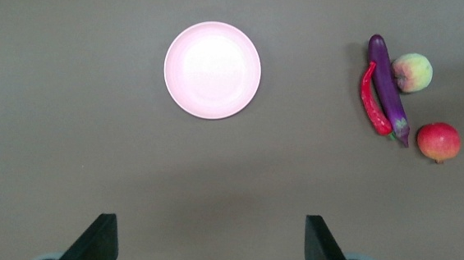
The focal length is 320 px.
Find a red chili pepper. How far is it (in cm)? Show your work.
Location: (382, 125)
Endpoints: (366, 71), (382, 134)
Size in the image = √((382 - 366)² + (134 - 71)²) = 65 px
True size ≈ 13.9 cm
Distance = focal length × true size / size in the image = 320 × 13.9 / 65 = 68.4 cm
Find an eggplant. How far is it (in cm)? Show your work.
Location: (386, 84)
Endpoints: (372, 36), (402, 142)
Size in the image = √((402 - 372)² + (142 - 36)²) = 110 px
True size ≈ 23.6 cm
Distance = focal length × true size / size in the image = 320 × 23.6 / 110 = 68.7 cm
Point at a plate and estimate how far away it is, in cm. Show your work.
Location: (212, 65)
Endpoints: (212, 21), (212, 118)
Size in the image = 118 - 21 = 97 px
True size ≈ 19.9 cm
Distance = focal length × true size / size in the image = 320 × 19.9 / 97 = 65.6 cm
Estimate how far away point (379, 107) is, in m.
0.694
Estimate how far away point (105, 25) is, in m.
0.661
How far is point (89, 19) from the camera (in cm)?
65.9
